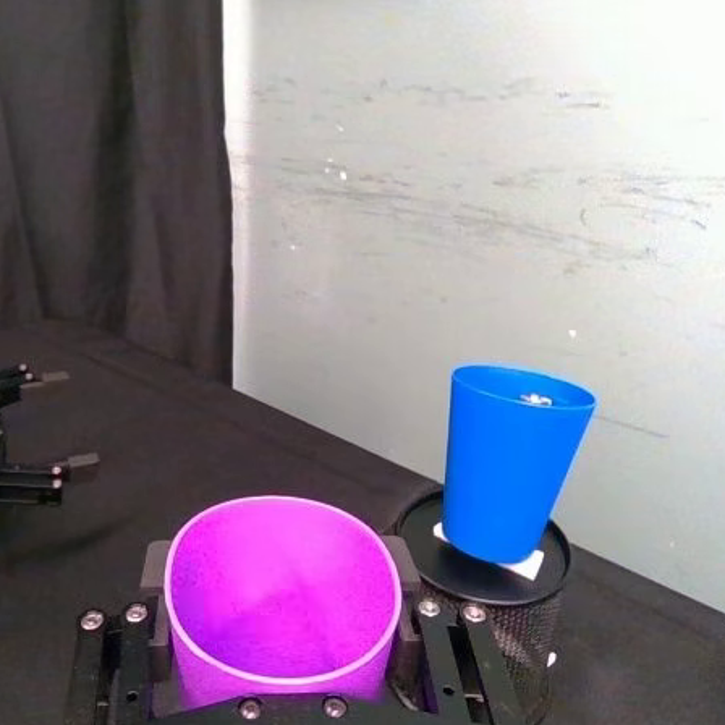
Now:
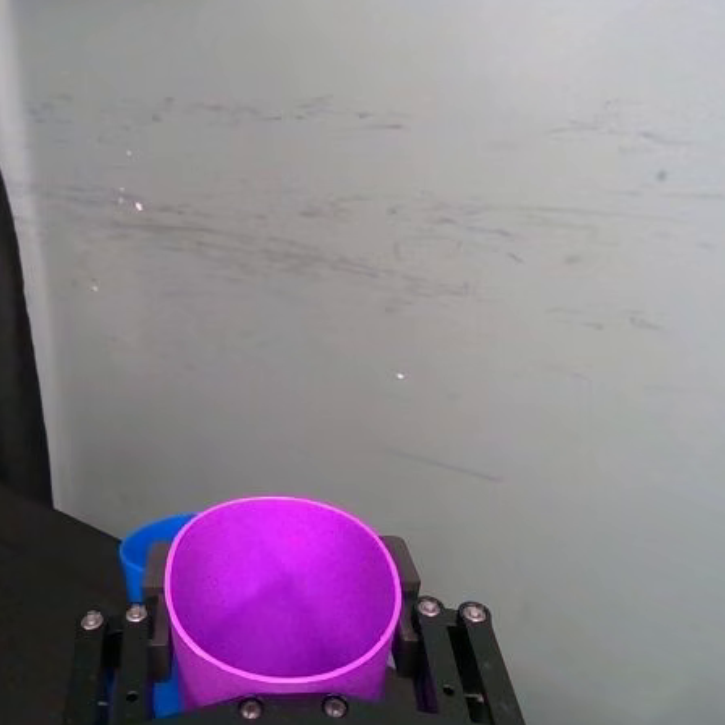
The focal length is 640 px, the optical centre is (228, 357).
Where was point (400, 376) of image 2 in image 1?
[573, 333]
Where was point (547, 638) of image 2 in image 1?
[700, 596]
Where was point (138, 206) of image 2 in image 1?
[342, 175]
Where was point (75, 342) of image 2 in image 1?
[268, 294]
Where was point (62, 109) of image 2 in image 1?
[284, 91]
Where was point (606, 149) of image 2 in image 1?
out of view
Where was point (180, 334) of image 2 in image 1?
[367, 289]
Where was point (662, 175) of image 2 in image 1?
out of view
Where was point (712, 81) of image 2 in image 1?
out of view
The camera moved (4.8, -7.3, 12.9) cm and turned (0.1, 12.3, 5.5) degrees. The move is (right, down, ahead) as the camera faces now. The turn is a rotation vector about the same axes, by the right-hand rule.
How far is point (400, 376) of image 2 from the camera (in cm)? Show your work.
In image 1: (573, 333)
Lens distortion: small
Without the rotation = (573, 333) rotated by (-0.1, -12.3, -5.5) degrees = (409, 312)
Parallax in y = 312 - 376 = -64 px
Pixels from centre = 312 - 357 = -45 px
Depth = (focal length * move down - pixels from centre * move ahead) / parallax = (640 * (-7.3) - (-45) * 12.9) / (-64) = (-4672 - (-580.5)) / (-64) = -4091.5 / (-64) = 63.9 cm
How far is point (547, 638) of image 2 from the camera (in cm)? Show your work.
In image 1: (700, 596)
Lens distortion: small
Without the rotation = (700, 596) rotated by (-0.1, -12.3, -5.5) degrees = (532, 534)
Parallax in y = 534 - 638 = -104 px
Pixels from centre = 534 - 357 = 177 px
Depth = (focal length * move down - pixels from centre * move ahead) / parallax = (640 * (-7.3) - 177 * 12.9) / (-104) = (-4672 - 2283.3) / (-104) = -6955.3 / (-104) = 66.9 cm
